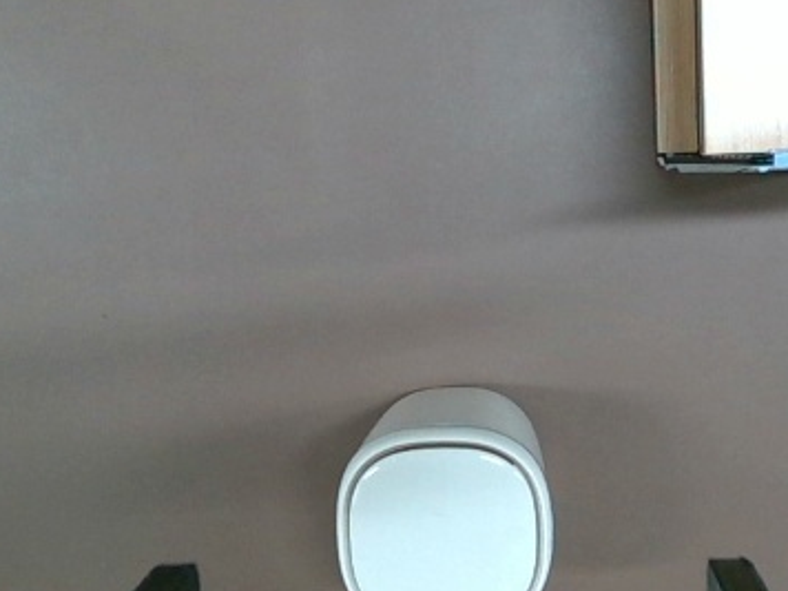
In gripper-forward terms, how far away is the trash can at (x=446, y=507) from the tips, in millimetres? Around 353 millimetres
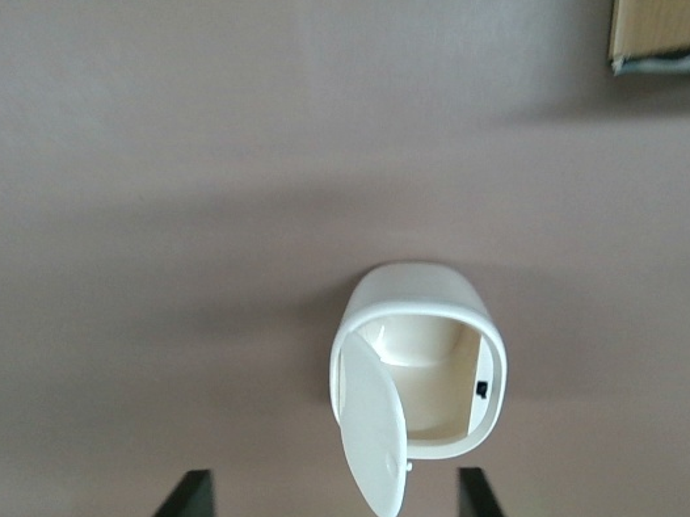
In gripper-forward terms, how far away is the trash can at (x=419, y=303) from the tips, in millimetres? Around 218 millimetres
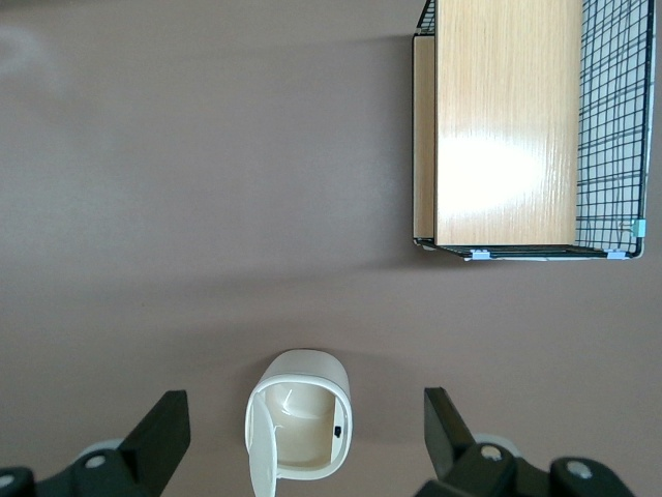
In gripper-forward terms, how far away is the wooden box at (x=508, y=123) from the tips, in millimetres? Around 311 millimetres
